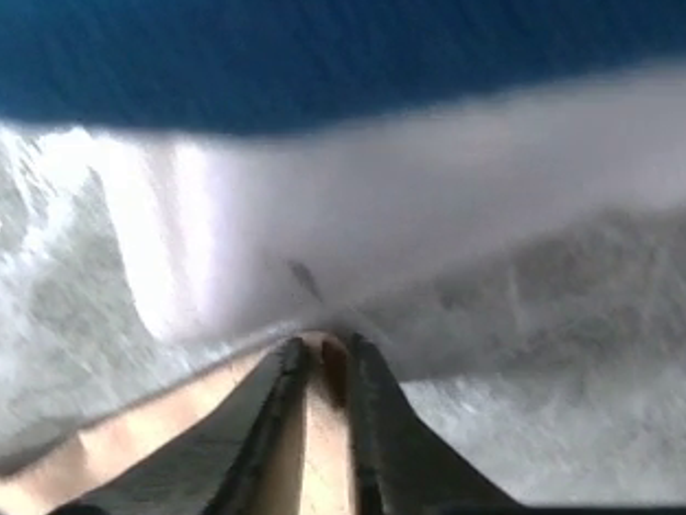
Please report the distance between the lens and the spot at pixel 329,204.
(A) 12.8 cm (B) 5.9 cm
(B)
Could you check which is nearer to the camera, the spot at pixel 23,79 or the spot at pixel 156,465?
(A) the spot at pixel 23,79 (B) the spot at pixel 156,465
(A)
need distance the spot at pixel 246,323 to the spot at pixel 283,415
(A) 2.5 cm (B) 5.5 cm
(B)
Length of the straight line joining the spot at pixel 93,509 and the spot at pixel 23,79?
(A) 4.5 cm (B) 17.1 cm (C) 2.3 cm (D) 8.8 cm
(A)
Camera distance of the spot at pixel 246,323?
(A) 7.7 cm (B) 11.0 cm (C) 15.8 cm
(A)
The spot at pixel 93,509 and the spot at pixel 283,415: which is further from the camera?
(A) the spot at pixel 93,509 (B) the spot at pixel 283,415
(B)
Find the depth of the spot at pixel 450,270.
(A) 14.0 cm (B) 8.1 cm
(A)
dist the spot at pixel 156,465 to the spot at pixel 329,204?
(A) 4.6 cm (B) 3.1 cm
(A)
